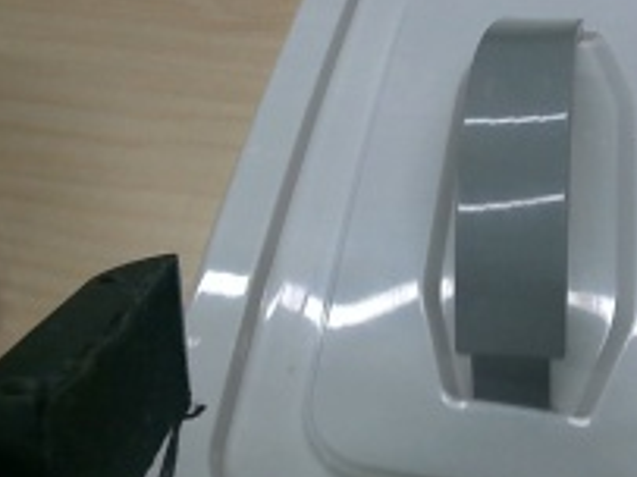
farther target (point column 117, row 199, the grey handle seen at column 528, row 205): Point column 117, row 199
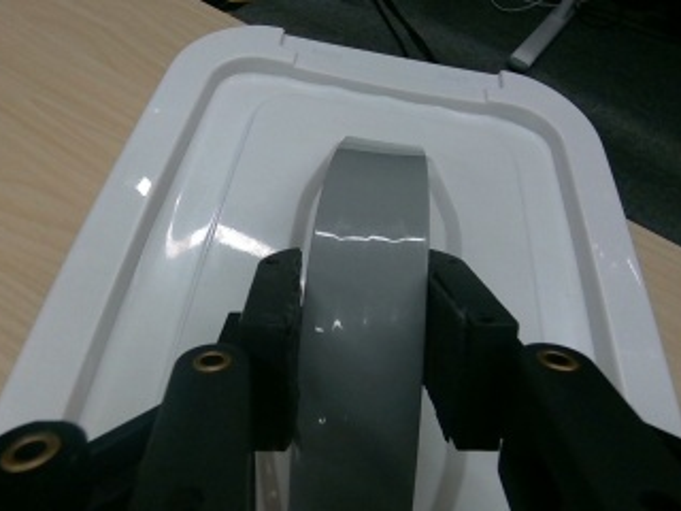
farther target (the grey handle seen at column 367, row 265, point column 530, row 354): The grey handle seen at column 367, row 265
